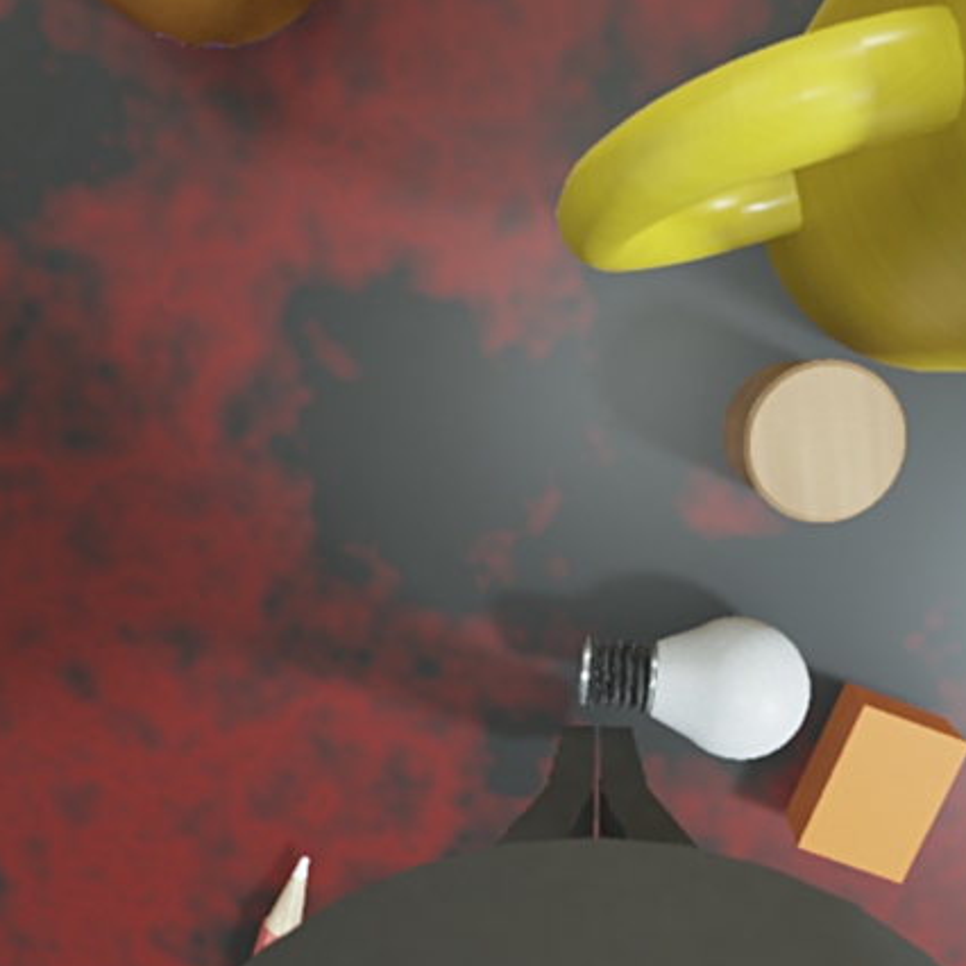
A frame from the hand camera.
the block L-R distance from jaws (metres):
0.056 to the right
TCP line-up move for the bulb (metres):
0.020 to the right / 0.020 up
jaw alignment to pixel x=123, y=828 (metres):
0.105 to the left / 0.023 down
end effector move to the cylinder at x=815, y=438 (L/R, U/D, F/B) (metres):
0.037 to the right / 0.064 up / 0.016 back
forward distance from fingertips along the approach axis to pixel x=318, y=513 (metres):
0.011
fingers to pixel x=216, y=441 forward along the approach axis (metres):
0.011
